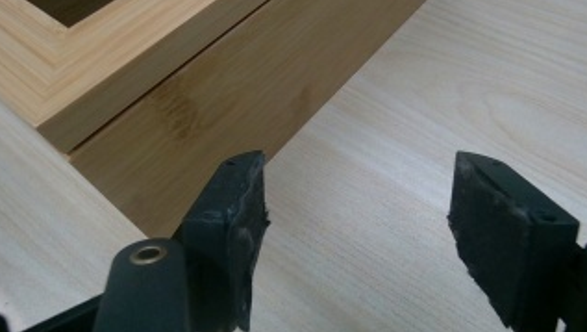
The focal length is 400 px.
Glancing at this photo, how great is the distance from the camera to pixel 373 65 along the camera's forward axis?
0.211 m

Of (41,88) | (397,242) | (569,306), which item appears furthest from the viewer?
(397,242)

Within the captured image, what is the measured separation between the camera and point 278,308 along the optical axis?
5.94 inches

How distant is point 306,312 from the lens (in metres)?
0.149

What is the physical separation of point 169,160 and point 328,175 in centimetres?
7.2

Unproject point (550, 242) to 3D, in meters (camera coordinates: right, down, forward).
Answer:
(0.044, 0.013, 0.065)

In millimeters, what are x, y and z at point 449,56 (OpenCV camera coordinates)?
(84, -59, 210)

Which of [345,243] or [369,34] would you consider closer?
[345,243]

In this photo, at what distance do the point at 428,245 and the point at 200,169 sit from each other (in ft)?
0.303

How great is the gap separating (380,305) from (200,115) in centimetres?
9.3

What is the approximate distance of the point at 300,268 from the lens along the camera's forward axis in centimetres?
15.8

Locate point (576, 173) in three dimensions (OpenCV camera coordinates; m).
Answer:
(0.124, 0.003, 0.166)

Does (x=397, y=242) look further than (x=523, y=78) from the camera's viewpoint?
No

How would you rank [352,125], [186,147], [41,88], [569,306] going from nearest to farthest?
[569,306] → [41,88] → [186,147] → [352,125]

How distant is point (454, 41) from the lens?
216mm

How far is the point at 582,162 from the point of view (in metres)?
0.169

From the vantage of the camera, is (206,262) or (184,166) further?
(184,166)

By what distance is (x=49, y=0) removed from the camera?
0.154 meters

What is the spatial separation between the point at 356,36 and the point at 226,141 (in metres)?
0.085

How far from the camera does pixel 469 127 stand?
18.5 centimetres

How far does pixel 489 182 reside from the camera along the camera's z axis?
0.256 feet

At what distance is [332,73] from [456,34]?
3.34 inches

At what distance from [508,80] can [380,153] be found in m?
0.081
